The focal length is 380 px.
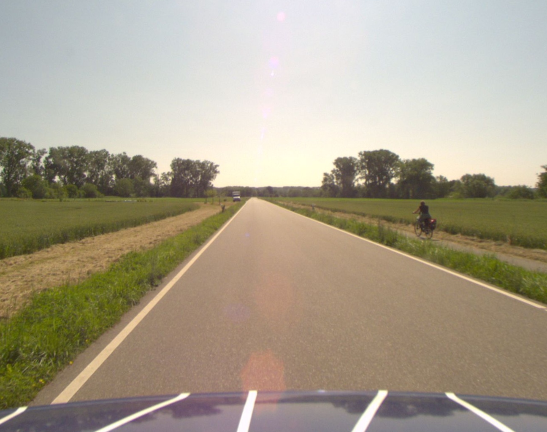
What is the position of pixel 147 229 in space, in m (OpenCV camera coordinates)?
(-8.14, 0.85, 24.33)

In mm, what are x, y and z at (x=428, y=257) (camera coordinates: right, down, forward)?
(3896, 1025, 10048)

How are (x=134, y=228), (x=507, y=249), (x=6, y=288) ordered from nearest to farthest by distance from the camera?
(x=6, y=288) → (x=507, y=249) → (x=134, y=228)

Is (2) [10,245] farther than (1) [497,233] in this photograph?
No

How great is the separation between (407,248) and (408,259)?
1.09 m

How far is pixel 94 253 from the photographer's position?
13556 millimetres

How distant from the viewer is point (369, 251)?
11.9 metres

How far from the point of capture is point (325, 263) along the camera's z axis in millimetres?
9432

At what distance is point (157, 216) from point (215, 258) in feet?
73.9

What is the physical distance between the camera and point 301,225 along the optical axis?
21.6 metres

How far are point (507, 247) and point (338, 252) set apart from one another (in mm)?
7152

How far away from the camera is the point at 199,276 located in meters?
8.02

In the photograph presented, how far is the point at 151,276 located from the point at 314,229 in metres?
12.6

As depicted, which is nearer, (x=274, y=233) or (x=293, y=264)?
(x=293, y=264)

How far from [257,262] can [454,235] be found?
12866 mm

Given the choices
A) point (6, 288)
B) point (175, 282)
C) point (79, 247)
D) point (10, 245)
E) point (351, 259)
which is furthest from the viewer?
point (79, 247)

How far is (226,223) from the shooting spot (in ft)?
74.8

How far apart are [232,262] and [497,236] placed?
11436 mm

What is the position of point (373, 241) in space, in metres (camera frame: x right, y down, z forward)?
(3.48, 0.89, 13.89)

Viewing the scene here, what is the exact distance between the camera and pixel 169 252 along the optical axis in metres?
9.87

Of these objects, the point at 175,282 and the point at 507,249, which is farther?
the point at 507,249

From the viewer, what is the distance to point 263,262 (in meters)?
9.63

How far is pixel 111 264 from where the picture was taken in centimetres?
1067
